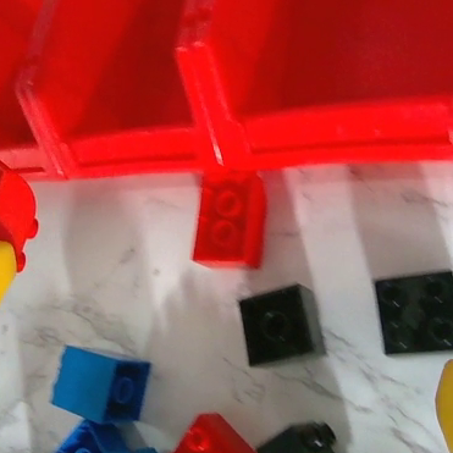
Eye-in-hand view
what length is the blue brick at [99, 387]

about 4.7 cm

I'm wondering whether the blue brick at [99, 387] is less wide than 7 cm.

yes

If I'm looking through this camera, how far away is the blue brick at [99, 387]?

about 24.5 cm

